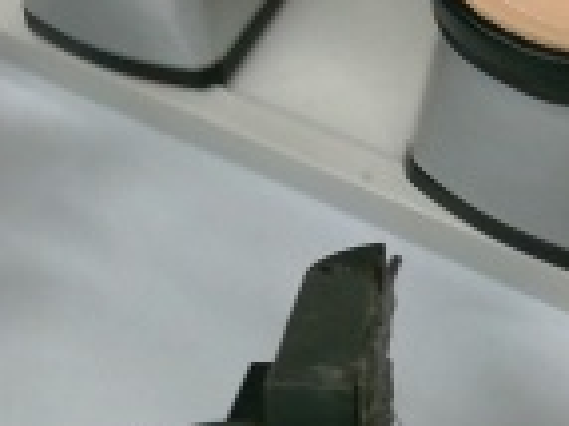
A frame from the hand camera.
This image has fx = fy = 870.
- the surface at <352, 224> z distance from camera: 0.19 m
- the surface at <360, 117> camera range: 0.19 m
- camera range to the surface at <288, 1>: 0.21 m
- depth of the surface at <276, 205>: 0.19 m
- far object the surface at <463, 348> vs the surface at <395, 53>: the surface at <395, 53>
